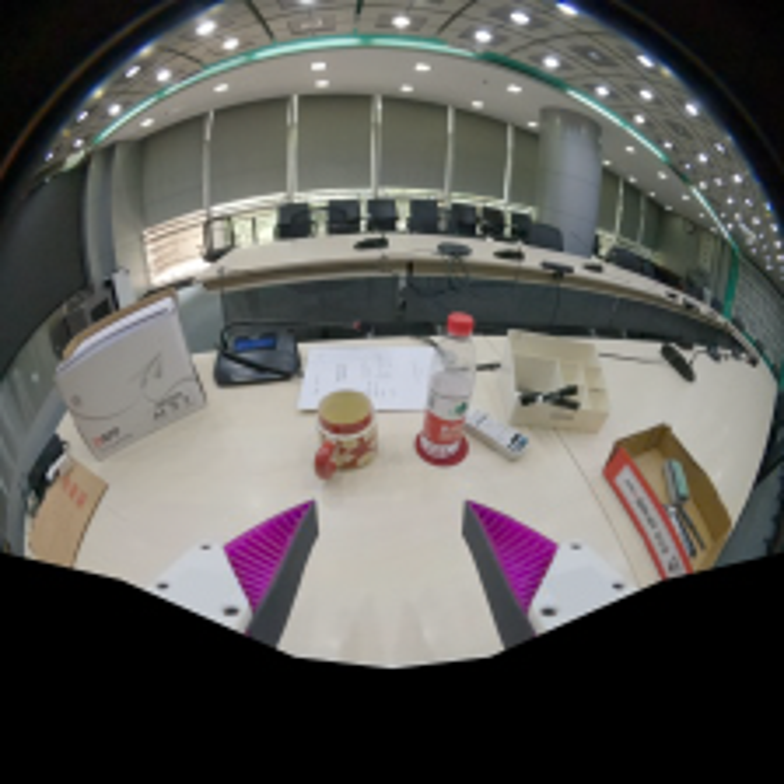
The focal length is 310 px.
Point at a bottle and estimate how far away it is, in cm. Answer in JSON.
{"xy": [442, 439], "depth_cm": 44.2}
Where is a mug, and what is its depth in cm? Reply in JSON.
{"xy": [348, 418], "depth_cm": 41.2}
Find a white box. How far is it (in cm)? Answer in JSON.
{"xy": [533, 362], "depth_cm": 56.4}
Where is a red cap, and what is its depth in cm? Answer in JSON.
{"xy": [460, 323], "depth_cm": 35.2}
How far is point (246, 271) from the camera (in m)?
1.484
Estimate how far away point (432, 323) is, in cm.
229.6
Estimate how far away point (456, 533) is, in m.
0.372
